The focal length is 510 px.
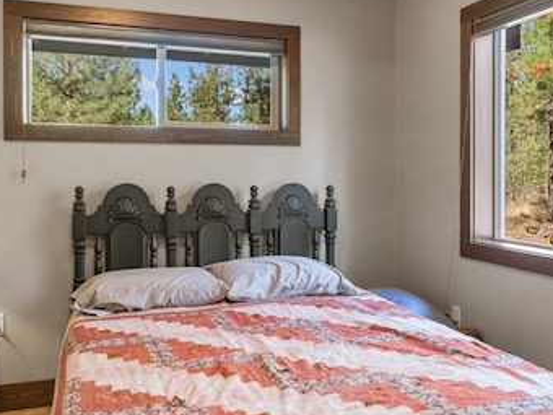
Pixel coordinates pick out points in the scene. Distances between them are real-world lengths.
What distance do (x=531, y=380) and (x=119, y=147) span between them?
231 cm

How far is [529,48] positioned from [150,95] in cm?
217

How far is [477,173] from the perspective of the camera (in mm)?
2907

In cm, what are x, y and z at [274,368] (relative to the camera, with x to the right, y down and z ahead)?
(-1, 53, 174)

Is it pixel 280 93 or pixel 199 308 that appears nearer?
pixel 199 308

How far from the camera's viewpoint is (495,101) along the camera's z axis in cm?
288

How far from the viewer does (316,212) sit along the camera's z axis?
3282 mm

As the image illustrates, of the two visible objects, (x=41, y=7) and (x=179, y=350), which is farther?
(x=41, y=7)

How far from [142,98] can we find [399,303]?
6.29 feet

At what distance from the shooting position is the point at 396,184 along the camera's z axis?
3558 mm

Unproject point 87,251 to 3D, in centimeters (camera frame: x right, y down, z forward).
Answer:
(-107, 24, 289)

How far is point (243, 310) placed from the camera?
2.51 meters

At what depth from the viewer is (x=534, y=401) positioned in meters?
1.47

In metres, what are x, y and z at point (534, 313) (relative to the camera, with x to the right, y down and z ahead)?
(1.27, 0.51, 2.55)

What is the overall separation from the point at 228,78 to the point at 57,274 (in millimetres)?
1546

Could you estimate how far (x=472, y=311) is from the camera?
116 inches

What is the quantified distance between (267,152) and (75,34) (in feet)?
4.35

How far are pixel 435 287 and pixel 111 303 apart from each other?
194 cm

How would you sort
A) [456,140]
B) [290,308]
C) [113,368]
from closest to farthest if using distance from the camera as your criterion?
[113,368] < [290,308] < [456,140]

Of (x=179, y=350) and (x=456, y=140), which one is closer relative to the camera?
(x=179, y=350)

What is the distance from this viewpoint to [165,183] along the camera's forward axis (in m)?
3.02

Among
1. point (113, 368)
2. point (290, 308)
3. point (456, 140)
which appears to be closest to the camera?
point (113, 368)

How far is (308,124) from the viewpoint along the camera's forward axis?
3.31 metres
